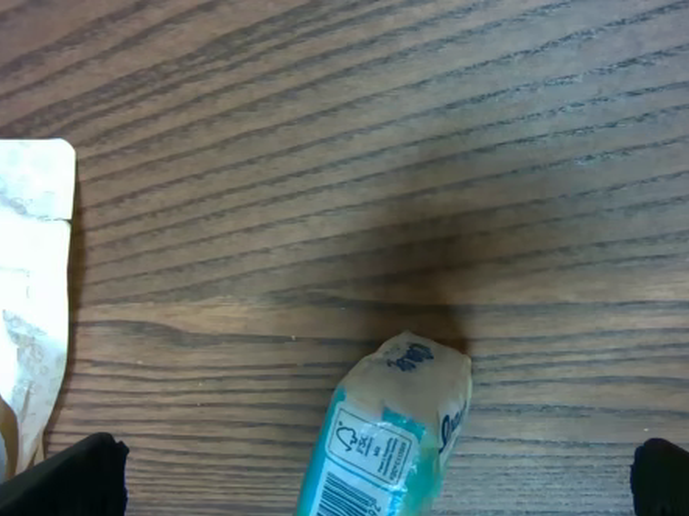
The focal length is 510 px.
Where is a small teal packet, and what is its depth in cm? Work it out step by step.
Pixel: (398, 411)
Edges: (319, 437), (442, 476)
Size in pixels = √((442 − 319)² + (476 − 437)²) = 129 px
True size ≈ 2.7 cm
Depth = focal length × true size ÷ size in pixels = 510 × 2.7 ÷ 129 = 10.7 cm
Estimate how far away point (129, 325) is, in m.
0.172
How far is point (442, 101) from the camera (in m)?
0.141
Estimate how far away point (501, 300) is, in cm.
14.6
